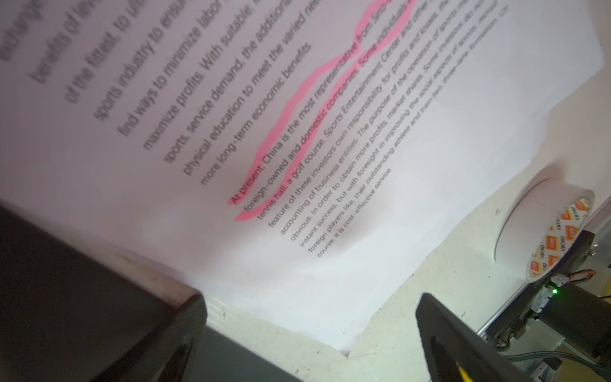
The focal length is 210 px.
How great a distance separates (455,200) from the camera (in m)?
0.14

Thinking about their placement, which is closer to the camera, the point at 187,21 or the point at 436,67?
the point at 187,21

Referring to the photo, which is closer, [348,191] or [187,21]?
[187,21]

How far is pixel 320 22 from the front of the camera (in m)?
0.07

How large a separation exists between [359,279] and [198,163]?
11.1cm

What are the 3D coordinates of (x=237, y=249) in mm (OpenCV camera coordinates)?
(-30, 25, 92)

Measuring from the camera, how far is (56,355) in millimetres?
78

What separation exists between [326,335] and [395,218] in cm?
8.5

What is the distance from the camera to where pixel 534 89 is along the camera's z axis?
0.13 metres

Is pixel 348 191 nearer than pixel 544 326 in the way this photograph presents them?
Yes

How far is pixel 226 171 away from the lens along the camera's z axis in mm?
79

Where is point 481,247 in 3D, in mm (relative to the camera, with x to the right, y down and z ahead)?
(155, 50, 189)

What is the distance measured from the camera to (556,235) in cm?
21.9

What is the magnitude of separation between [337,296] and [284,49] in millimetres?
123

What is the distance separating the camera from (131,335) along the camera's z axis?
0.09 metres

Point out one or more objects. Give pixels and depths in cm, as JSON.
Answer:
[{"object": "tape roll", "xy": [545, 228], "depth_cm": 17.1}, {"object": "files", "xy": [297, 132], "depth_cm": 8.4}]

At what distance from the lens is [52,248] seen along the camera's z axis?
0.218ft

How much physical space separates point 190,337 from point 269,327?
4.5cm
